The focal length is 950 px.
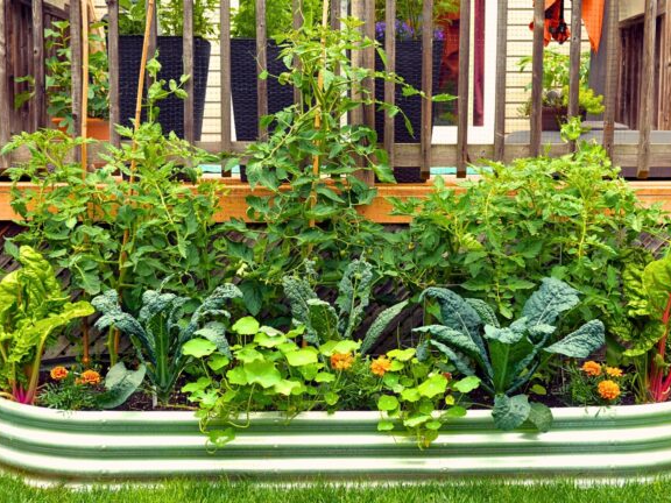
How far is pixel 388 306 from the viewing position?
3828 millimetres

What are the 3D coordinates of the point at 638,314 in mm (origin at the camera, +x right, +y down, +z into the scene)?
(1078, 226, 3363)

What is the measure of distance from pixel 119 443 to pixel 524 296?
151 centimetres

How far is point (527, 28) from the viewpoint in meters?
8.55

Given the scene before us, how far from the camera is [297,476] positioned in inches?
120

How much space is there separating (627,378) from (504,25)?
146 cm

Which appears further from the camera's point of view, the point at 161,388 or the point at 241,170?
the point at 241,170

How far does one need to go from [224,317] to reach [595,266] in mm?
1391

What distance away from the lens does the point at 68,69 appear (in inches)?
176

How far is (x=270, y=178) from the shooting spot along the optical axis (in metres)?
3.42

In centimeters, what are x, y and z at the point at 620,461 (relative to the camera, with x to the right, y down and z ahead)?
(92, 68, 307)

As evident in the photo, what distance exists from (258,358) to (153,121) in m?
1.21

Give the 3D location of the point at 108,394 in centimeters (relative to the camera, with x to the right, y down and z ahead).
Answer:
(-75, 48, 317)

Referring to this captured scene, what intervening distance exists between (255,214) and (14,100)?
1732mm

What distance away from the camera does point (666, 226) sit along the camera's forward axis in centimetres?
360

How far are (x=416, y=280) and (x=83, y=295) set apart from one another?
1.31 metres

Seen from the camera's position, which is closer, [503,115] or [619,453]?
[619,453]

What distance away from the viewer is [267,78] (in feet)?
12.9

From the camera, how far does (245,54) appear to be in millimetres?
4004

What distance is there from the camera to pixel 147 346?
329cm

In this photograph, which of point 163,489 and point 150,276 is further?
point 150,276
